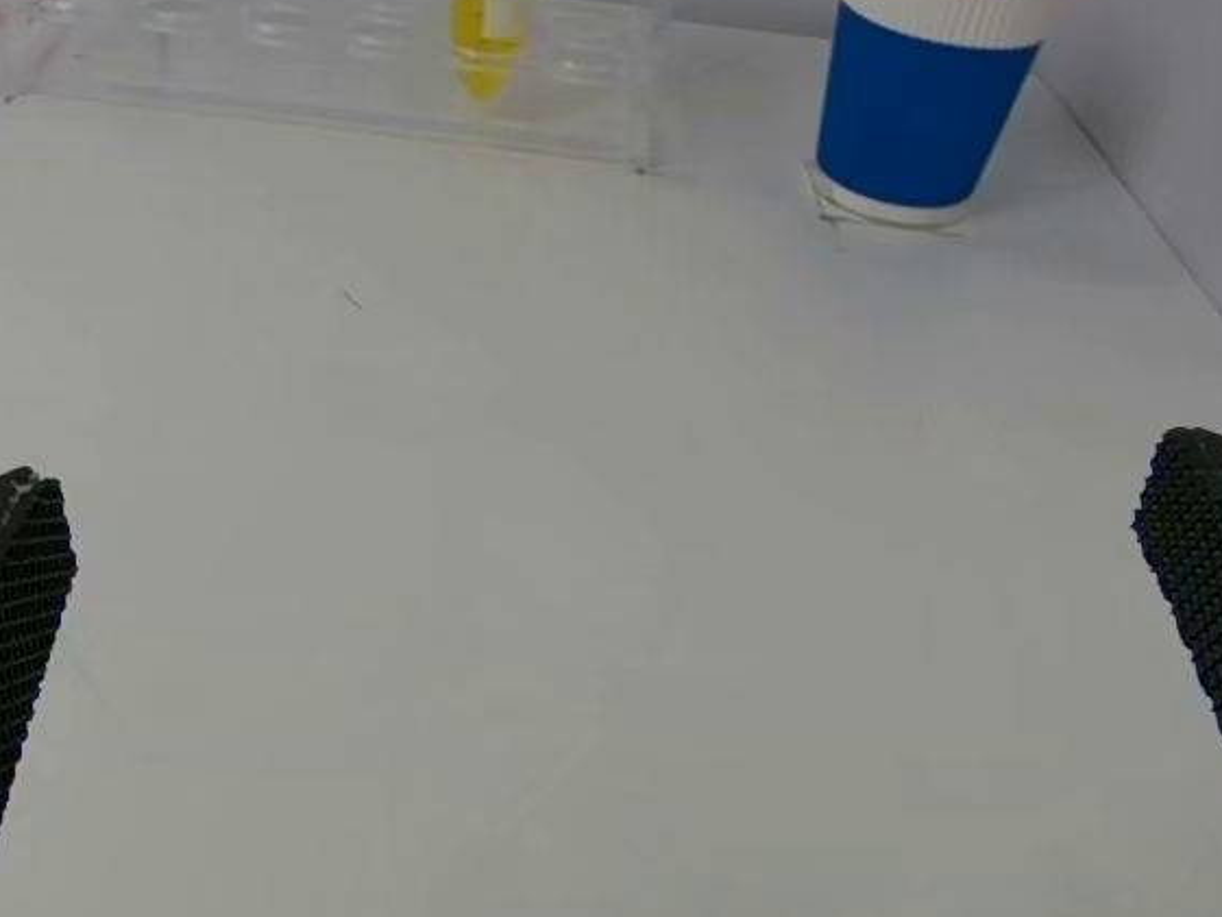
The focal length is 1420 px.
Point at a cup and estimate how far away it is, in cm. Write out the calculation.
Location: (944, 27)
Edges: (833, 49), (1018, 90)
Size in the image = √((1018 - 833)² + (90 - 49)²) = 189 px
Actual size ≈ 6.3 cm
Distance from the camera = focal length × actual size / size in the image = 1420 × 6.3 / 189 = 47.3 cm
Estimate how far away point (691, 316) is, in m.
0.441
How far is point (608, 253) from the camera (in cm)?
46.5
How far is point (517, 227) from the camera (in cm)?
47.1
